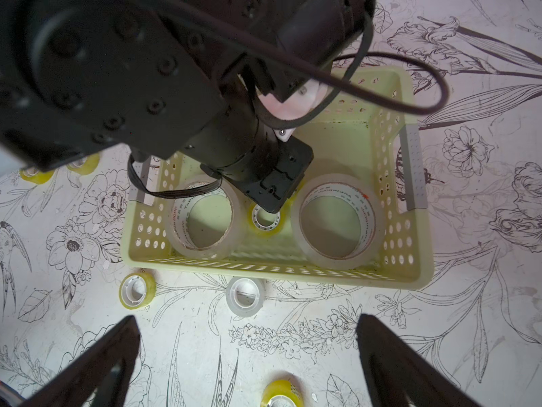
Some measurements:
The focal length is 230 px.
If the end effector wanted to touch the yellow roll @ (280, 392), how should it shift along each of its own axes? Answer in a sentence.
From the current fingertip position, the yellow roll @ (280, 392) is reached by moving 34 mm right, 195 mm down and 73 mm forward.
Tell me whether the hand should shift up or down, as the wrist camera sees it, to point at the pale yellow-green storage box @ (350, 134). Answer in a sentence.
In image space, the end effector points at the pale yellow-green storage box after moving up.
Robot, is the larger wide roll @ (339, 185) under 400 mm from your finger tips? Reply YES or NO.
YES
How much further along its pointing direction must the tool tip go to reach the level of the pale yellow-green storage box? Answer in a sentence.
Only counting the approach direction, the pale yellow-green storage box is forward of the fingertip plane by 261 mm.
The pale yellow-green storage box left of the gripper? Reply YES or NO.
NO
